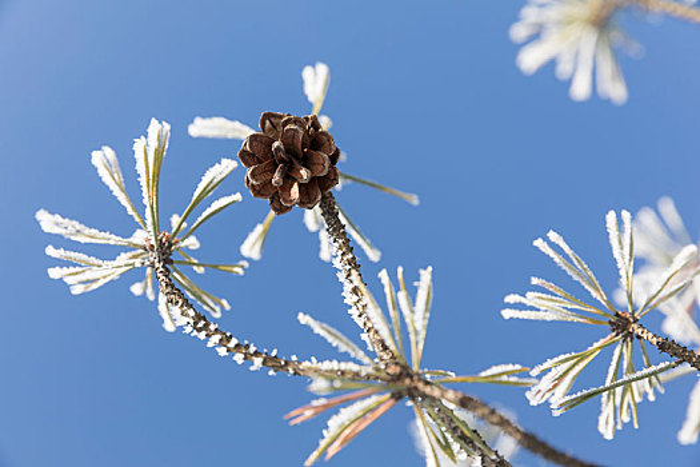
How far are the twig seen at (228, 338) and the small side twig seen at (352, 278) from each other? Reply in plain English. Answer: Measured point to point, the twig seen at (228, 338) and the small side twig seen at (352, 278) are 4.9 centimetres apart.
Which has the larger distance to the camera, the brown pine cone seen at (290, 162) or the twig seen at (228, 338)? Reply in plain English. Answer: Between the brown pine cone seen at (290, 162) and the twig seen at (228, 338), the greater distance from the camera belongs to the brown pine cone.
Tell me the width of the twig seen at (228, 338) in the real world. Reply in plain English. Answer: The real width of the twig seen at (228, 338) is roughly 0.6 centimetres.
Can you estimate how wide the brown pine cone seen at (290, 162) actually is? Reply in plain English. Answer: The real width of the brown pine cone seen at (290, 162) is roughly 4.3 centimetres.
